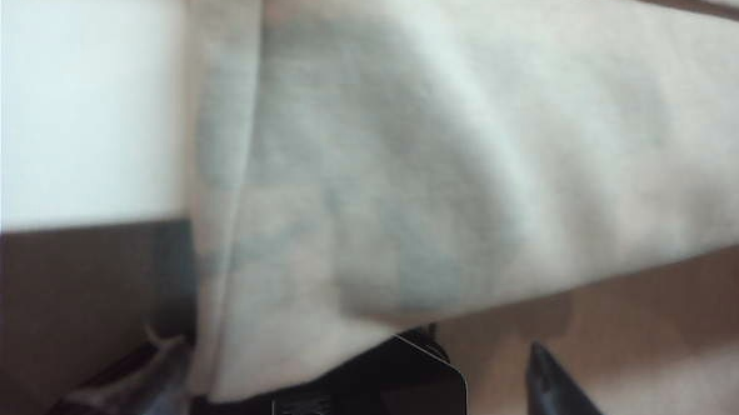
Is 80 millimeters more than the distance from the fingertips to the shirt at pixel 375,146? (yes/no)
yes
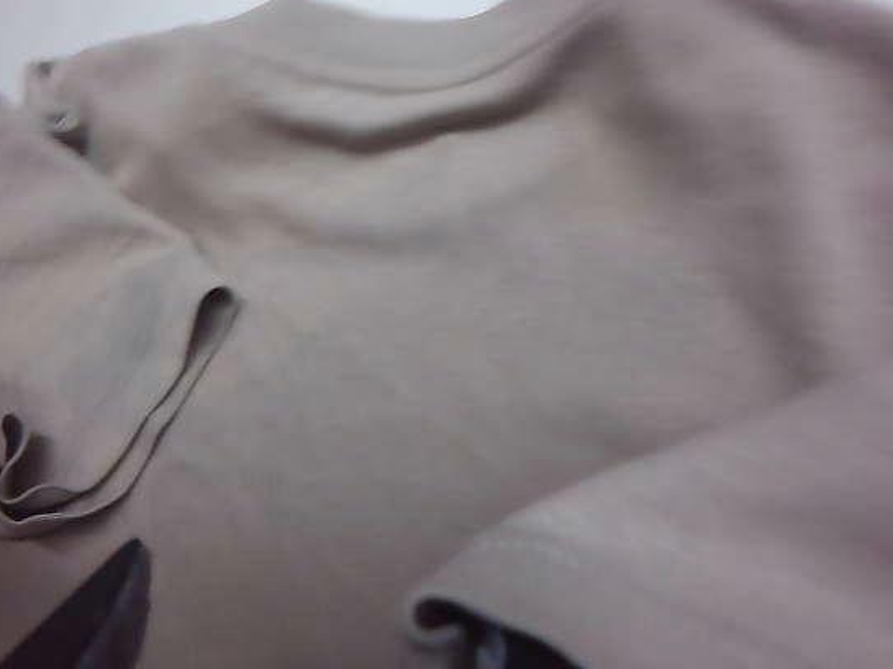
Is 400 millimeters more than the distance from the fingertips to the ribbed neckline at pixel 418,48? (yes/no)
yes
